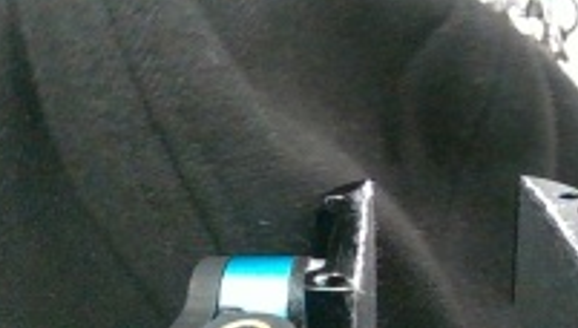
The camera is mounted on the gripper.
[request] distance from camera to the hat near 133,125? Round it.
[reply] Depth: 15cm.
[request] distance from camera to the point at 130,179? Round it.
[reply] Depth: 15cm.
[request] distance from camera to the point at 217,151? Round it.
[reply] Depth: 14cm.
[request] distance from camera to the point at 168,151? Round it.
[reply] Depth: 14cm.
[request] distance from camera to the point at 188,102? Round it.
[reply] Depth: 15cm.
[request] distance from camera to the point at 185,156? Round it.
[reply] Depth: 14cm.
